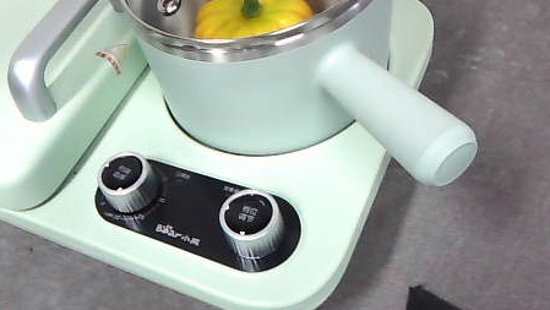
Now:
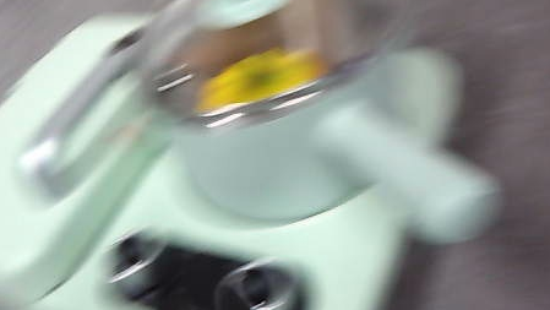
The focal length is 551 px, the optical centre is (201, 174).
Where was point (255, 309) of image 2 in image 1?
[237, 237]
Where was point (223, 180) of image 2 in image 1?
[213, 112]
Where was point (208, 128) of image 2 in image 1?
[205, 58]
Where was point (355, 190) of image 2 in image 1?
[338, 129]
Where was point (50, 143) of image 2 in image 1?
[35, 62]
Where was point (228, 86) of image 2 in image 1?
[221, 15]
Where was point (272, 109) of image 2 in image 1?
[272, 45]
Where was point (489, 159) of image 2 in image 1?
[462, 106]
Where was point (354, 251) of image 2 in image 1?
[334, 188]
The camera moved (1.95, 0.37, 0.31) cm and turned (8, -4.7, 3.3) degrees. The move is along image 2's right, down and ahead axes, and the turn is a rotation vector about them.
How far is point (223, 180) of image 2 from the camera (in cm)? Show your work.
In image 1: (213, 112)
Lens distortion: small
With the camera's turn undone = (213, 112) rotated by (-8, 4.7, -3.3) degrees = (257, 187)
Shift in x = 257 − 223 = 34 px
Pixels from centre = 257 − 201 = 56 px
Depth = (focal length × move right − pixels from centre × move ahead) / shift = (551 × 1.95 − 56 × 0.31) / 34 = (1074.45 − 17.36) / 34 = 1057.09 / 34 = 31.1 cm
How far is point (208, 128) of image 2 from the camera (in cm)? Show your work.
In image 1: (205, 58)
Lens distortion: small
With the camera's turn undone = (205, 58) rotated by (-8, 4.7, -3.3) degrees = (245, 135)
Shift in x = 245 − 208 = 37 px
Pixels from centre = 245 − 201 = 44 px
Depth = (focal length × move right − pixels from centre × move ahead) / shift = (551 × 1.95 − 44 × 0.31) / 37 = (1074.45 − 13.64) / 37 = 1060.81 / 37 = 28.7 cm
